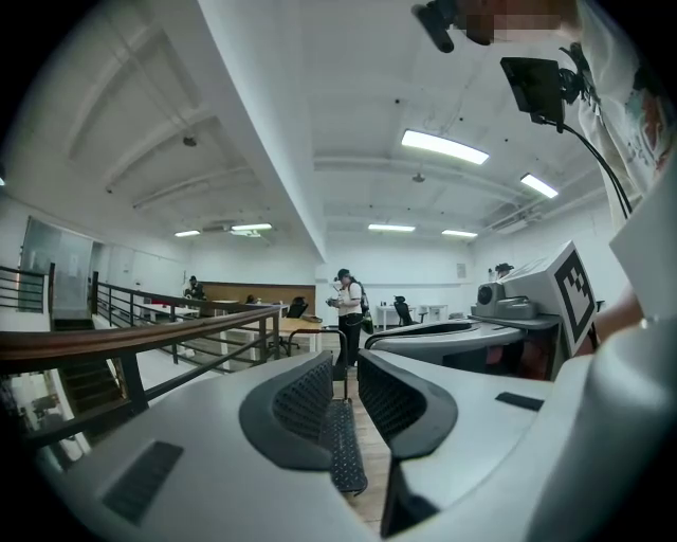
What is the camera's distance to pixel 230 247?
5.201m

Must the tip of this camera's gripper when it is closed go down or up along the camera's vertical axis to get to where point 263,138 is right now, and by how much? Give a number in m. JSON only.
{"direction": "up", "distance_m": 1.030}

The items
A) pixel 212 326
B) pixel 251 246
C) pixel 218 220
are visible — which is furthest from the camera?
pixel 251 246

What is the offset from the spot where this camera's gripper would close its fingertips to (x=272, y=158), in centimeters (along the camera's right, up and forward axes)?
(-60.8, 98.2, 96.4)

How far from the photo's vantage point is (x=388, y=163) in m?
2.535

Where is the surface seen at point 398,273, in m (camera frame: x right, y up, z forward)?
(1.797, -0.040, 5.414)

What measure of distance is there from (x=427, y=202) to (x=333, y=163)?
2.661 meters

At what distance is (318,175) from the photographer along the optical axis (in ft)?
9.805

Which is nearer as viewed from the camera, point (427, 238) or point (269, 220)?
point (269, 220)

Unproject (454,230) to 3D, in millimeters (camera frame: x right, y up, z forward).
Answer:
(3144, 1236, 4096)

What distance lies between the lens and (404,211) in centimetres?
433.7

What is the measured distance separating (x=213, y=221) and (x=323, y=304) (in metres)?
4.626

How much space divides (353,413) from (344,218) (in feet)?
13.979

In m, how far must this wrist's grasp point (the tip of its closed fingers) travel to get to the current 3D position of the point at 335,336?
4.410

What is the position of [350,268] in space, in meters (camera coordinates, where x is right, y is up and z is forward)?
(0.145, 0.139, 5.364)

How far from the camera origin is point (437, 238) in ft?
18.171

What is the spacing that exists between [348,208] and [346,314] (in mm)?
3088

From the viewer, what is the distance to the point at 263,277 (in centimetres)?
520.7

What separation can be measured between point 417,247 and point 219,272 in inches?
291.07

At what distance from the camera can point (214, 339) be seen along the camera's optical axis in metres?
1.430

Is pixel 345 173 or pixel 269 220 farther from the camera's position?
pixel 269 220

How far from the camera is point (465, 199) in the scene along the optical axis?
134.72 inches

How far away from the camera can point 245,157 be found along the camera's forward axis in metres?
0.987

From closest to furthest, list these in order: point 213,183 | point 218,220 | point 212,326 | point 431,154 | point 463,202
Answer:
point 212,326, point 431,154, point 213,183, point 463,202, point 218,220

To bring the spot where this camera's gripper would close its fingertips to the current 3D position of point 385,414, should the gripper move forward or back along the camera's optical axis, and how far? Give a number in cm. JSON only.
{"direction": "back", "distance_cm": 3.5}

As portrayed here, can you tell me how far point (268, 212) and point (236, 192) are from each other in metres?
1.057

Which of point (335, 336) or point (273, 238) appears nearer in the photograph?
point (335, 336)
